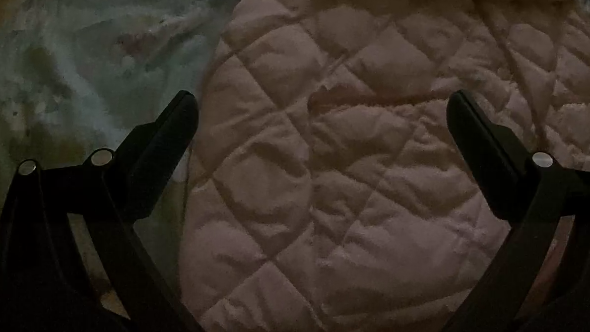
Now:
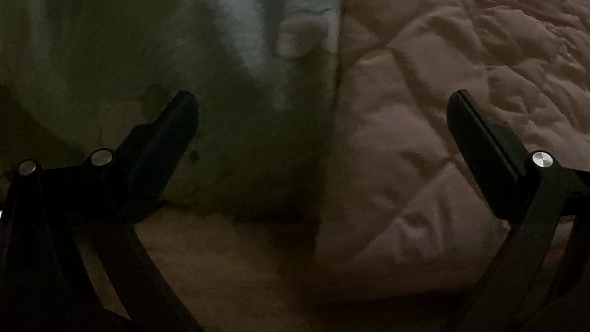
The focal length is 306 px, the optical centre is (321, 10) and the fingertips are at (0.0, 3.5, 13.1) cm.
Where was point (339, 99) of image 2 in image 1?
[185, 216]
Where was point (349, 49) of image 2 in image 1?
[190, 177]
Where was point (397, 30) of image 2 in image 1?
[219, 161]
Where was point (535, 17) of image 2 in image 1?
[384, 104]
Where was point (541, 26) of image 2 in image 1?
[386, 116]
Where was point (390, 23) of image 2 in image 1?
[213, 156]
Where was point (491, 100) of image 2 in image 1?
[313, 205]
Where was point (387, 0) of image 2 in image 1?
[213, 135]
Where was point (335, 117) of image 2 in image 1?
[183, 230]
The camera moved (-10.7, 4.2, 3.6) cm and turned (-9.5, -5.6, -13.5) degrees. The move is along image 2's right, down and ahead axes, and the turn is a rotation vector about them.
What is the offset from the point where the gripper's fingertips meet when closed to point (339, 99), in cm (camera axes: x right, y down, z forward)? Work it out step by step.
In image 1: (185, 216)
Lens distortion: too large to triangulate
Depth by eye ≈ 14.7 cm
Right of the camera = (x − centre x) × depth ÷ focal length = (339 − 321) × 14.7 ÷ 306 = 0.9 cm
Down from the camera = (y − centre y) × depth ÷ focal length = (99 − 10) × 14.7 ÷ 306 = 4.3 cm
From the fingertips = (right, down, depth) − fingertips = (0.9, 4.3, 14.7) − (0.0, 3.5, 13.1) = (0.9, 0.8, 1.6) cm
If I closed now, would that point be between the fingertips? maybe
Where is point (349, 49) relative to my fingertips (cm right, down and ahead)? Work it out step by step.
In image 1: (190, 177)
Lens distortion: too large to triangulate
Depth by eye ≈ 16.6 cm
Right of the camera = (x − centre x) × depth ÷ focal length = (349 − 321) × 16.6 ÷ 306 = 1.5 cm
Down from the camera = (y − centre y) × depth ÷ focal length = (49 − 10) × 16.6 ÷ 306 = 2.1 cm
From the fingertips = (right, down, depth) − fingertips = (1.5, 2.1, 16.6) − (0.0, 3.5, 13.1) = (1.5, -1.4, 3.5) cm
If I closed now, would that point be between the fingertips? no
